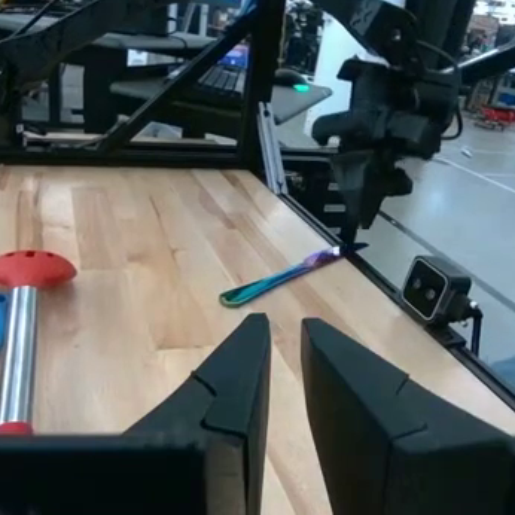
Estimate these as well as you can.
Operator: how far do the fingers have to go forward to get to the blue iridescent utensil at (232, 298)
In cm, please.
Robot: 27.9
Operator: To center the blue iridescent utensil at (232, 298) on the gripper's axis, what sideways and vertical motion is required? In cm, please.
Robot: left 1.9 / down 12.3
